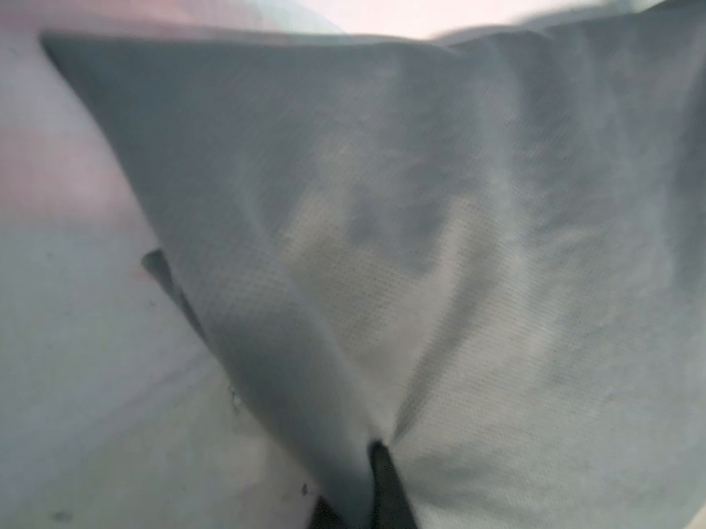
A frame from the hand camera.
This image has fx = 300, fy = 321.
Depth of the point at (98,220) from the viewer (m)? 0.082 metres
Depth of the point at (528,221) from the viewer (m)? 0.094 metres
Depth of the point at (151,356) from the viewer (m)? 0.082 metres
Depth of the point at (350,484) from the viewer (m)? 0.072 metres
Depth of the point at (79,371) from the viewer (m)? 0.077 metres
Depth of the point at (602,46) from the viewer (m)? 0.113 metres
